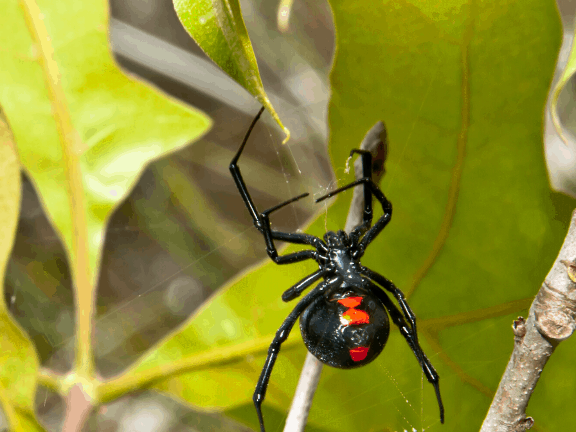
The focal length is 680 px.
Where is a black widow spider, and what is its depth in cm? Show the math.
Position in the image: (341, 292)
Edge pixels: (261, 110), (441, 421)
Size in the image = √((441 − 261)² + (421 − 110)²) = 359 px
Physical size ≈ 3.9 cm
Distance from the camera = focal length × physical size ÷ size in the image = 680 × 3.9 ÷ 359 = 7.4 cm
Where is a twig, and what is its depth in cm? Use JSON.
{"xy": [312, 363], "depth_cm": 7.0}
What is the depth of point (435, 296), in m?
0.07
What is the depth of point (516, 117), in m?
0.06
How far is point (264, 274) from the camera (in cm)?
8.4
